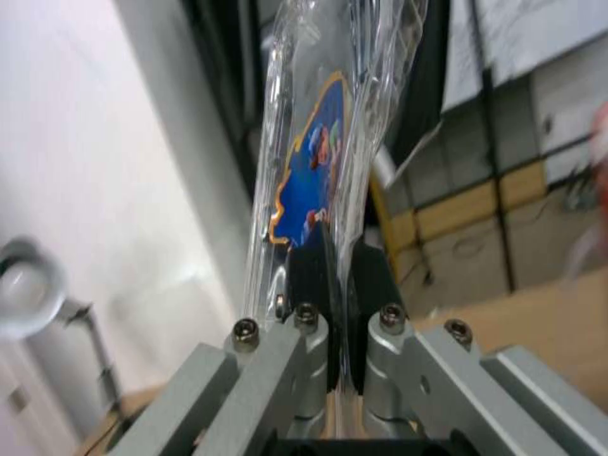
(1) Depth estimate for point column 363, row 146, please. Use cm. Just the number.
Solution: 12.6
(2) What's the distance to point column 92, row 398 from the camera position? Use cm. Just the number.
Solution: 81.9
(3) How far back from point column 321, row 238 is point column 96, row 407 along the optical axis? Use cm. Just the number.
Solution: 70.3
(4) what depth is point column 85, row 434 at
Use cm. Just the number.
Solution: 77.5
